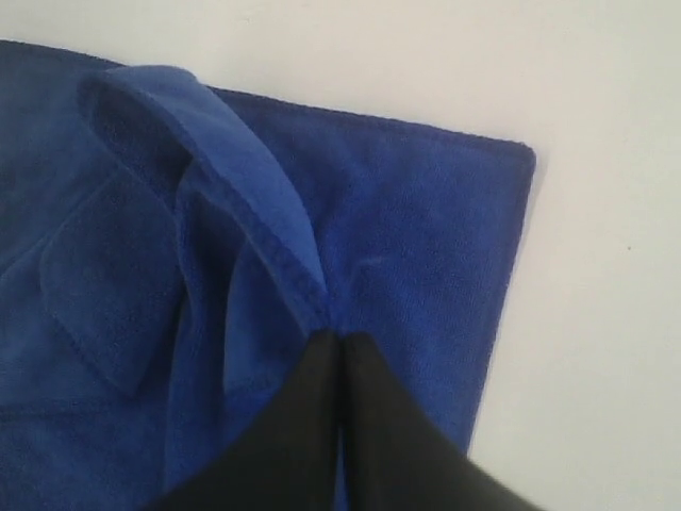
> The surface at <530, 106> is how far from the camera, in m? No need to be exact. Leave out the unit.
0.22
> what is distance of the surface at <585, 171> to the camera
Give it in m. No need to be exact. Leave out the unit.
0.22
> Distance of the surface at <470, 456> from the lens, in m? No need to be exact. Leave out the unit.
0.21
> How far are the surface at <585, 171> and the surface at <530, 106> from each other, in m? No need to be exact. Leave out the unit.
0.04
> Estimate the distance between the camera and the surface at <514, 301>. Give it in m. No need to be exact. Leave out the unit.
0.21
> If I'm looking through this camera, how far away is the surface at <652, 172>, in m? No need to be exact. Leave out the unit.
0.21
> How far into the scene is the surface at <159, 462>, counting from the camera, in m? No need to be exact. Leave out the unit.
0.23
> What's the distance from my viewpoint to the surface at <178, 373>, in m? No need to be exact. Leave out the unit.
0.23
